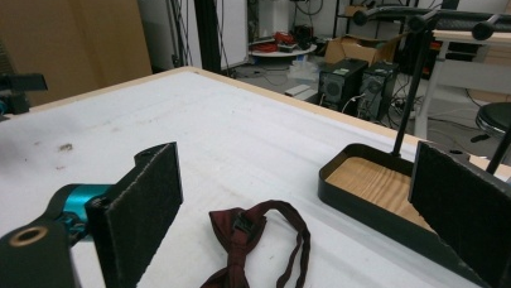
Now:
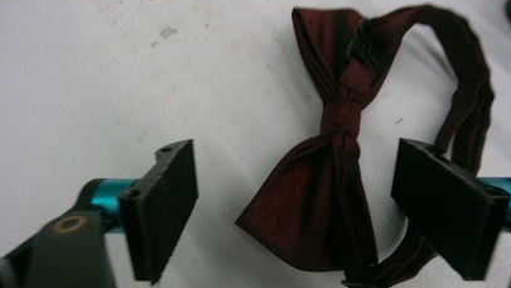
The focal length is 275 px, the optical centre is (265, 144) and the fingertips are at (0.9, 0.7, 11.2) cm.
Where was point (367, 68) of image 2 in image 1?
[245, 232]
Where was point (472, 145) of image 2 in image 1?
[305, 260]
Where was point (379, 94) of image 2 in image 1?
[258, 245]
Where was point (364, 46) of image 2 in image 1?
[242, 222]
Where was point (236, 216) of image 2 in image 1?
out of view
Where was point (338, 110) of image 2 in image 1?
[231, 254]
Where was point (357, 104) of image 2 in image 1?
[242, 250]
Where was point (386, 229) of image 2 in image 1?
out of view
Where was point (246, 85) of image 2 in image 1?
[187, 254]
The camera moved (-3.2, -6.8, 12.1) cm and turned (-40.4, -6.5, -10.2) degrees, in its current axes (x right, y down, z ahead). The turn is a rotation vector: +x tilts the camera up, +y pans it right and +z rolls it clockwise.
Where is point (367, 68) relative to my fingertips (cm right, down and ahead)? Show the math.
Match in image 1: (245, 232)
Lens distortion: small
With the camera's turn undone = (245, 232) rotated by (40.4, 6.5, 10.2) degrees = (280, 28)
Disparity in x = 280 - 367 = -87 px
Pixels from centre = 280 - 265 = 15 px
Depth = (focal length · move right - pixels from centre · move ahead) / disparity = (275 · (-3.2) - 15 · 12.1) / (-87) = (-880 - 181.5) / (-87) = -1061.5 / (-87) = 12.2 cm
Right of the camera = (x - centre x) · depth / focal length = (367 - 265) · 12.2 / 275 = 4.5 cm
Down from the camera = (y - centre y) · depth / focal length = (68 - 144) · 12.2 / 275 = -3.4 cm
Offset = (right, down, depth) - fingertips = (4.5, -3.4, 12.2) - (0.9, 0.7, 11.2) = (3.6, -4.1, 1.0) cm
Is that point where the fingertips would close? no
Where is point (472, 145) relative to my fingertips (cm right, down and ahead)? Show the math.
Match in image 1: (305, 260)
Lens distortion: small
With the camera's turn undone = (305, 260) rotated by (40.4, 6.5, 10.2) degrees = (333, 66)
Disparity in x = 333 - 472 = -139 px
Pixels from centre = 333 - 265 = 68 px
Depth = (focal length · move right - pixels from centre · move ahead) / disparity = (275 · (-3.2) - 68 · 12.1) / (-139) = (-880 - 822.8) / (-139) = -1702.8 / (-139) = 12.3 cm
Right of the camera = (x - centre x) · depth / focal length = (472 - 265) · 12.3 / 275 = 9.3 cm
Down from the camera = (y - centre y) · depth / focal length = (145 - 144) · 12.3 / 275 = 0.0 cm
Offset = (right, down, depth) - fingertips = (9.3, 0.0, 12.3) - (0.9, 0.7, 11.2) = (8.4, -0.7, 1.1) cm
Is that point where the fingertips would close? no
